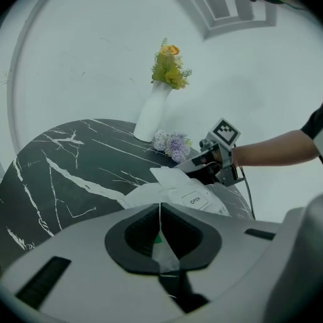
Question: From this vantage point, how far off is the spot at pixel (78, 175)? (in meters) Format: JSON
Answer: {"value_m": 0.141}

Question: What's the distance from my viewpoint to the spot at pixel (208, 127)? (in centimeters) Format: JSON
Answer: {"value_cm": 57.4}

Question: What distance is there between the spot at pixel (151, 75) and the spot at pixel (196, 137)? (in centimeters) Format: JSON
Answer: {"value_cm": 50.4}

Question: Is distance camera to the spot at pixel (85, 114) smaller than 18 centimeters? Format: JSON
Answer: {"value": false}

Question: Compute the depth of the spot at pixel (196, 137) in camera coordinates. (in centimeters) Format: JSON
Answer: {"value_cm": 64.1}

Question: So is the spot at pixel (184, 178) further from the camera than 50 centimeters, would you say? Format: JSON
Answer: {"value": false}

